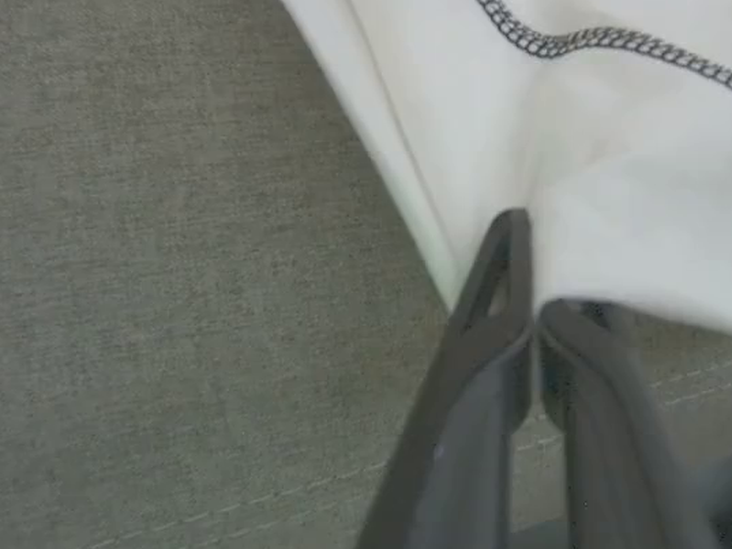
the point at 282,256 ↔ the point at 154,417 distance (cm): 4.2
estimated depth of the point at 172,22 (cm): 16.1
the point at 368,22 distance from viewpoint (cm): 14.5
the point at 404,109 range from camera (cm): 14.0
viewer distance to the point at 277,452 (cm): 15.7
